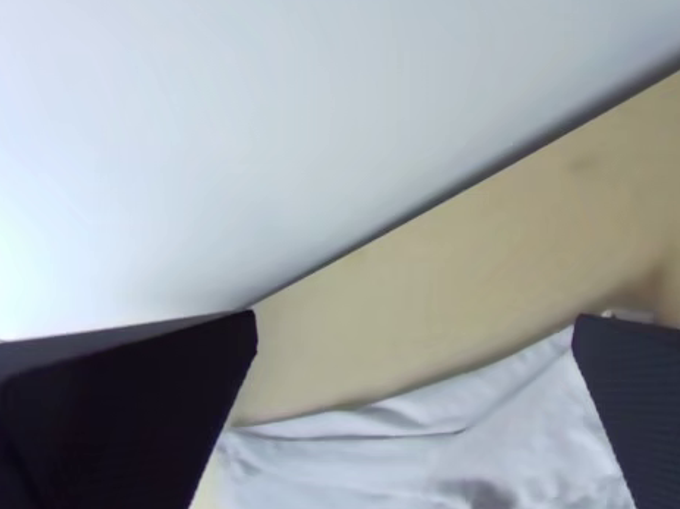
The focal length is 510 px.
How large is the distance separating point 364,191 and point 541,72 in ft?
0.786

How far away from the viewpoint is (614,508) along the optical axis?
1.026 feet

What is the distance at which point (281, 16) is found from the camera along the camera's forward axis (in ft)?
1.187

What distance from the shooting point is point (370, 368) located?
0.559 metres

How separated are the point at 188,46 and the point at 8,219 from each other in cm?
40.7

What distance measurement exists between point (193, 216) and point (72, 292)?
0.367m

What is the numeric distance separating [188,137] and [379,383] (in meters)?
0.326

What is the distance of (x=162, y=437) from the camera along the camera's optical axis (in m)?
0.076

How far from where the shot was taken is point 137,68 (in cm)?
39.4

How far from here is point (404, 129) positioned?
48.3 cm

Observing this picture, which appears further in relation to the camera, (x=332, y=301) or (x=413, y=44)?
(x=332, y=301)

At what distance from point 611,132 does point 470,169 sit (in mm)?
177

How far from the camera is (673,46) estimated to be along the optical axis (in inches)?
14.80

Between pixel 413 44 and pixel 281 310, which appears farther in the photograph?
pixel 281 310

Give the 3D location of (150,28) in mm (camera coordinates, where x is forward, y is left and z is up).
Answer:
(360, 160, 176)

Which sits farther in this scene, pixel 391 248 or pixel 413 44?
pixel 391 248

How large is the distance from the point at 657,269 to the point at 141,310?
2.630 ft

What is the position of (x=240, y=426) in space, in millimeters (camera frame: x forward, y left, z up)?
(735, 158, -264)

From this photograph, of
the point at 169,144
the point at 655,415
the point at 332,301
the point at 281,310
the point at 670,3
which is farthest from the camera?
the point at 281,310

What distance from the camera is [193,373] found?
0.281 ft

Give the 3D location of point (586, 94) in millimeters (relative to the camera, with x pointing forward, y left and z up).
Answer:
(440, -243, 157)

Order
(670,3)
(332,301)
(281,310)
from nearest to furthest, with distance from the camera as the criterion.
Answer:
(670,3) → (332,301) → (281,310)

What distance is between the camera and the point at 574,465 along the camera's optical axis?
1.104 feet
